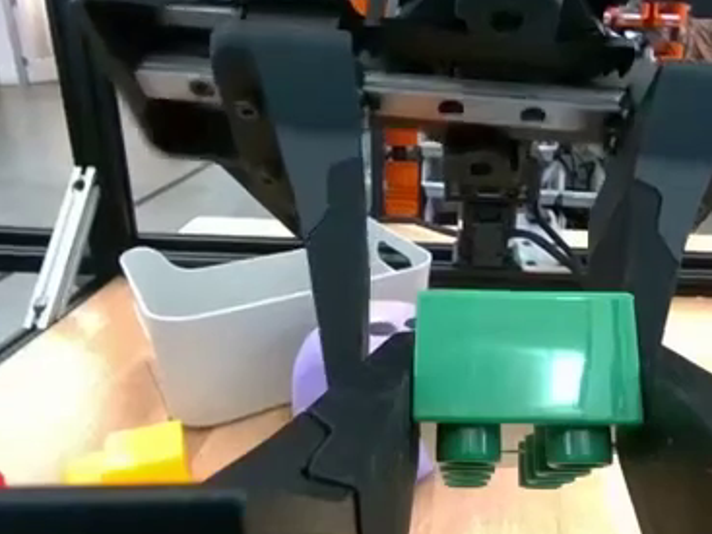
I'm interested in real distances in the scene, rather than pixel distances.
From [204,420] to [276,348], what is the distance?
2.48 inches

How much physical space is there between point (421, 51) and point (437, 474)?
10.72 inches

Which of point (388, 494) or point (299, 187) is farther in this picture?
point (299, 187)

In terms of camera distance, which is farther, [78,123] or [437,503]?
[78,123]

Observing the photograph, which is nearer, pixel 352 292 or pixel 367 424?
pixel 367 424

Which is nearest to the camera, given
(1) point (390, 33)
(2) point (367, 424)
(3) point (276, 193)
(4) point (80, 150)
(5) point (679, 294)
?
(2) point (367, 424)

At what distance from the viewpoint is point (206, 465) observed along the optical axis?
38.1 cm

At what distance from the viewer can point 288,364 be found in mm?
413

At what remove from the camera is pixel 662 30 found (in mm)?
1863

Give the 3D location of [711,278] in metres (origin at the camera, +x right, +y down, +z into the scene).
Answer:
(0.337, 0.012, 0.553)

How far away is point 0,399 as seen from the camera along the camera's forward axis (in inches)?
18.00

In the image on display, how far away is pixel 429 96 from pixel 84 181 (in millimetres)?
522

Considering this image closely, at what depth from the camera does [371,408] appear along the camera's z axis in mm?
76

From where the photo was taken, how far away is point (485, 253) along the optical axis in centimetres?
58.1

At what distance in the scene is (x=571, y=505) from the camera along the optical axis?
327 mm

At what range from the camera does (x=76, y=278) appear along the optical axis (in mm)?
633

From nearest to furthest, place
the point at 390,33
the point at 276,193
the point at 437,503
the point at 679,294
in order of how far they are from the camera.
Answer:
1. the point at 390,33
2. the point at 276,193
3. the point at 437,503
4. the point at 679,294

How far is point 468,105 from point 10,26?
19.449ft

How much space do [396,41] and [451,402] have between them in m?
0.094

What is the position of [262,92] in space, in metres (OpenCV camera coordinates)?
(-0.019, -0.037, 0.134)

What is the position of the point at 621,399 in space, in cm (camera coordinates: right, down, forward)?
(3.7, 1.8, 8.3)

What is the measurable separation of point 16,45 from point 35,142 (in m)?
1.488

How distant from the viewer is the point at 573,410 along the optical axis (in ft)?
0.275
